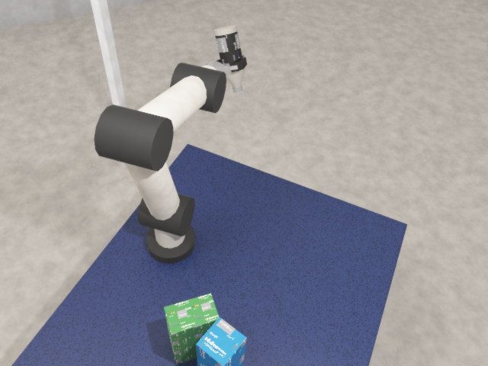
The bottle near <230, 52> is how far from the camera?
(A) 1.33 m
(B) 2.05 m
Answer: A
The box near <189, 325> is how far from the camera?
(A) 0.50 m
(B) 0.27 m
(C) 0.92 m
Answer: C
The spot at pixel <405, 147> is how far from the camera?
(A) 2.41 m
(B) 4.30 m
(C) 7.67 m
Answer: A
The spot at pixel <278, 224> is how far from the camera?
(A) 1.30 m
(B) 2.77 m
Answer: A
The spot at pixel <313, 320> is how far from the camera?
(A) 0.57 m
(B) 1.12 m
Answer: B
